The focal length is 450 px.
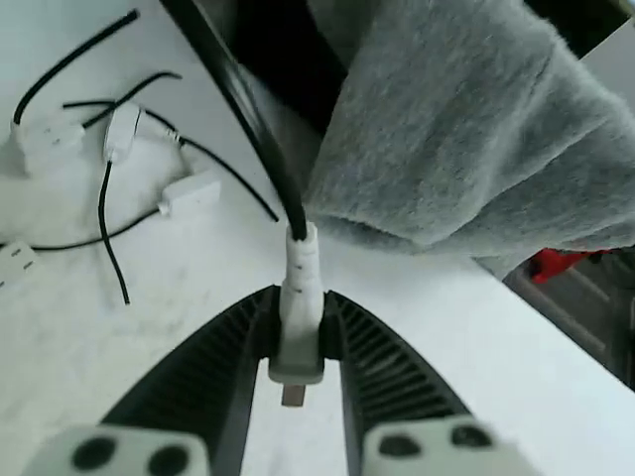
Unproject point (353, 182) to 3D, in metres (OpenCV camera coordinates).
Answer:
(0.023, -0.048, 0.386)

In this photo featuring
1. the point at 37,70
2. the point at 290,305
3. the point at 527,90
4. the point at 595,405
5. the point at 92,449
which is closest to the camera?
the point at 92,449

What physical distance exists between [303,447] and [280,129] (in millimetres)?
309

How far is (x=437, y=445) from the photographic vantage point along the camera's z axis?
2.90 inches

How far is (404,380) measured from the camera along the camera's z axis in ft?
0.31

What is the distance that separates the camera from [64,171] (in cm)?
37.4

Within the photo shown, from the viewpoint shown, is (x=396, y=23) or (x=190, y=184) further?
(x=190, y=184)

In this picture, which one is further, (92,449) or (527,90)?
(527,90)

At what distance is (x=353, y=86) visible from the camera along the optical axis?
35.5 cm

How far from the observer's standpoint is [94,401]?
0.32 meters

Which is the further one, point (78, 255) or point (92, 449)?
point (78, 255)

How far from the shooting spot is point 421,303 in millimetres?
471

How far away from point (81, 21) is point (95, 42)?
0.03 meters

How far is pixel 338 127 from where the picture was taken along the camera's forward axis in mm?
373

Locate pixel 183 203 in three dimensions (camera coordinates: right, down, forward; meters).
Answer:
(-0.128, -0.031, 0.399)

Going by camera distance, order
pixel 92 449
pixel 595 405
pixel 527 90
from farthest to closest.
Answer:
pixel 595 405, pixel 527 90, pixel 92 449

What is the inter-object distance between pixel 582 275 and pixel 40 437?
1986 mm

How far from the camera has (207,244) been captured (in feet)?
1.31

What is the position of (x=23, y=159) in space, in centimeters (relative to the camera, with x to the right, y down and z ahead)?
(-24.6, -6.4, 36.4)

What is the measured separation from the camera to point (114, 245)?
0.37 metres

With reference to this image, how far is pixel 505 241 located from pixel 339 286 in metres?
0.16

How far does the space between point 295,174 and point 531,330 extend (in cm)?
32.8

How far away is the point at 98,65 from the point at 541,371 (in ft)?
1.83
